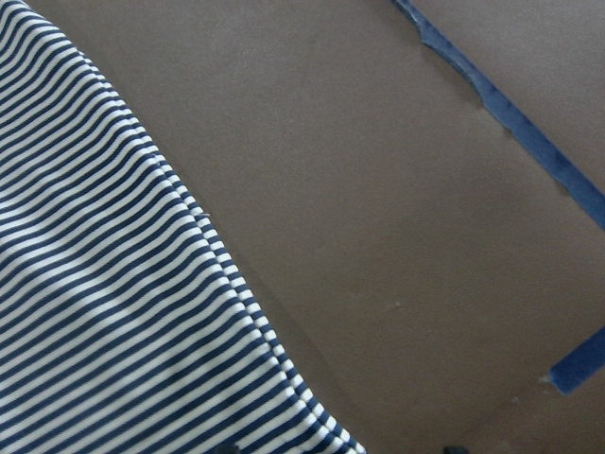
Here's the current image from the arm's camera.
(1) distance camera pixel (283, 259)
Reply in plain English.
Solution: Estimated at 7.3 inches.
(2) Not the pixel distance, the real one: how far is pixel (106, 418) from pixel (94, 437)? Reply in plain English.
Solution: Straight line: 0.3 inches.
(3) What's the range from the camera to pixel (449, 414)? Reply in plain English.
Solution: Around 6.4 inches.
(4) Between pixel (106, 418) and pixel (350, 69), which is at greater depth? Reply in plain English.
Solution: My answer is pixel (350, 69).
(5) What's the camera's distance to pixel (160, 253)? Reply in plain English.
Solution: Its depth is about 7.3 inches.
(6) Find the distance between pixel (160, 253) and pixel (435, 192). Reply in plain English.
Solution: Estimated: 4.7 inches.
